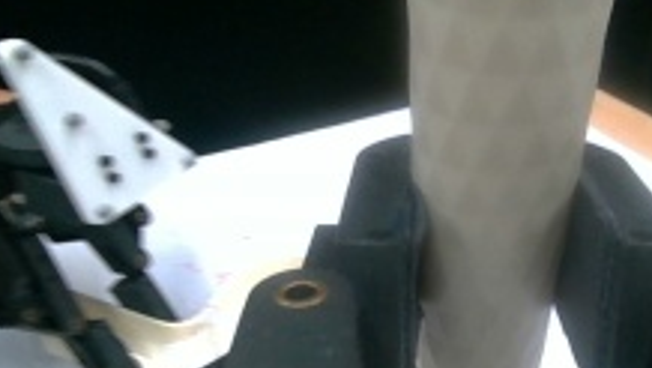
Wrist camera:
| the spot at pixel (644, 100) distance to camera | 139.2 centimeters |
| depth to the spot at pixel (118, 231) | 34.4 centimeters |
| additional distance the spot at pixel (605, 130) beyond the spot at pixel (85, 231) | 24.0 centimeters |
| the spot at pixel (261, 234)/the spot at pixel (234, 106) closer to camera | the spot at pixel (261, 234) |
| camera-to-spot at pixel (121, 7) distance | 114.3 centimeters |
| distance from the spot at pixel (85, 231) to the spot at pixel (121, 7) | 90.1 centimeters |
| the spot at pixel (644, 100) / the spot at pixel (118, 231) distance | 135.3 centimeters |
